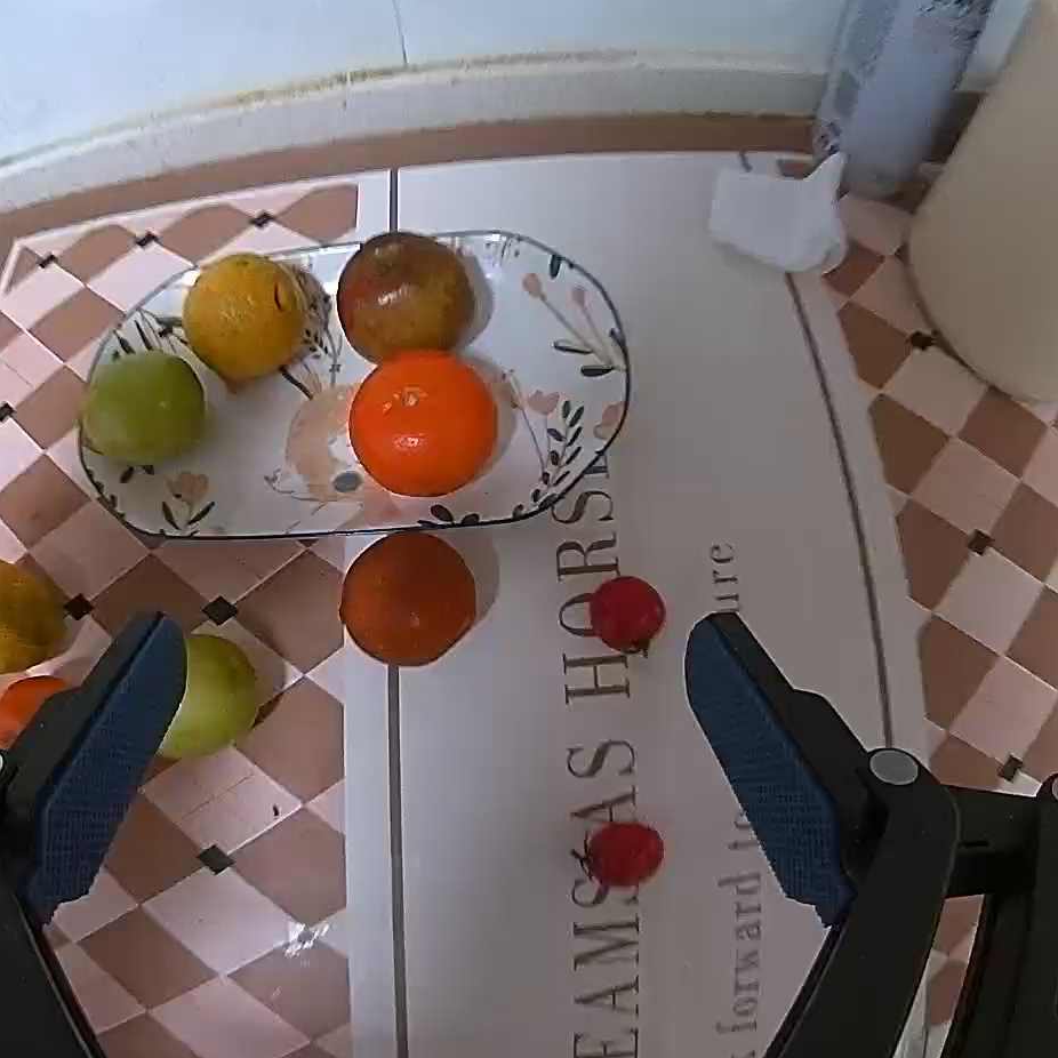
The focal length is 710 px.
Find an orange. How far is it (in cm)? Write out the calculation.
Location: (422, 417)
Endpoints: (350, 423), (496, 423)
Apparent size = 496 − 350 = 146 px
Physical size ≈ 6.2 cm
Depth = focal length × physical size ÷ apparent size = 710 × 6.2 ÷ 146 = 30.2 cm
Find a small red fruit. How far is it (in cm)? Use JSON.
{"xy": [624, 608], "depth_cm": 27.7}
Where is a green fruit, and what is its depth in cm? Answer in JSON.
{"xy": [142, 417], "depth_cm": 31.4}
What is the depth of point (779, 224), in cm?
36.5
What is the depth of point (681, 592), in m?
0.299
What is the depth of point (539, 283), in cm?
35.5
